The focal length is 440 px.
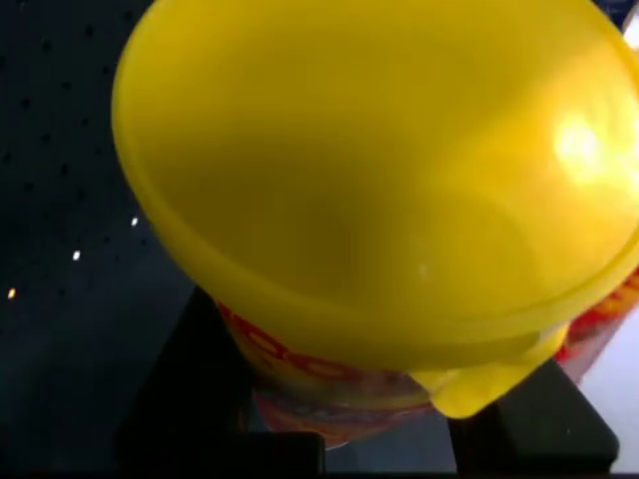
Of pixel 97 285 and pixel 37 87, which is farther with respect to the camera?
pixel 97 285

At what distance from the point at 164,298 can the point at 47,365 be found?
3.66 inches

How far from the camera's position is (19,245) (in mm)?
296

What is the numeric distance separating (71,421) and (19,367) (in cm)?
6.5

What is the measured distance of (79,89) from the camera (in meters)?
0.272

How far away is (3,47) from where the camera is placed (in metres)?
0.233

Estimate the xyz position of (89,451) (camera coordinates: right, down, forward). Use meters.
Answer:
(-0.144, 0.134, 0.267)

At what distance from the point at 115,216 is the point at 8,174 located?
8.1 centimetres

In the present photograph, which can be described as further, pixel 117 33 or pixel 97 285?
pixel 97 285

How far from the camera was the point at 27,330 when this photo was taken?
0.324 m

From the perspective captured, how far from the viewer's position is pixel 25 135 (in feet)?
0.864

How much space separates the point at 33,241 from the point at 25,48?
0.130m

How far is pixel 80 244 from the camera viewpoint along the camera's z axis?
1.076 ft

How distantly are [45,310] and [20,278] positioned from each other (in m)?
0.037

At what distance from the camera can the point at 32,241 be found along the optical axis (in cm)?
30.1

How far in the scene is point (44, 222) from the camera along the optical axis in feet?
0.985

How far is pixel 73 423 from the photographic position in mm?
278

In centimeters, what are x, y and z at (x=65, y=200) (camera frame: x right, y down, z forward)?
(-17.9, -2.8, 30.3)

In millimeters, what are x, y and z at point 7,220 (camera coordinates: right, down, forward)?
(-207, -13, 281)

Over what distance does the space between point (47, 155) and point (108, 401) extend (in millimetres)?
169

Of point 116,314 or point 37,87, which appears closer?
point 37,87
